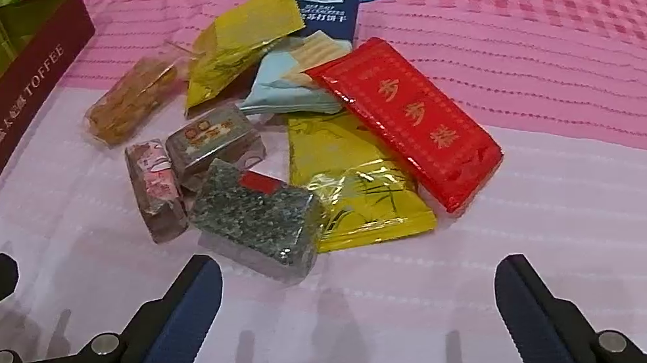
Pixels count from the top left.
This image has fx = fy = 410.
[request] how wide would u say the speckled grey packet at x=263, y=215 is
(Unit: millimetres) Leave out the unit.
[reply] 35
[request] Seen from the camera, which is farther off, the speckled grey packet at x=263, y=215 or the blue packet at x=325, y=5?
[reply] blue packet
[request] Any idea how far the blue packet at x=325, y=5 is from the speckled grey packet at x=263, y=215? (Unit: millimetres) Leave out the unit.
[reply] 154
